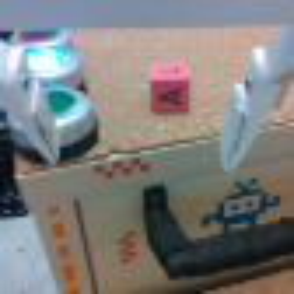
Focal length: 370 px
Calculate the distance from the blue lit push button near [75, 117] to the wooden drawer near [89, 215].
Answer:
10.3 cm
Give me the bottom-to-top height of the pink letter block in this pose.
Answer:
3.6 cm
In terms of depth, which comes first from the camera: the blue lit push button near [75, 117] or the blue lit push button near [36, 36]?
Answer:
the blue lit push button near [75, 117]
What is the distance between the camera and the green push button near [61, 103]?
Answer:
31.7 cm
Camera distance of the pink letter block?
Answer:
33.5 cm
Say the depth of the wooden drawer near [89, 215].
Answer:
34.6 cm
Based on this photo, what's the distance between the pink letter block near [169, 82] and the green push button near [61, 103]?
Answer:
9.8 cm
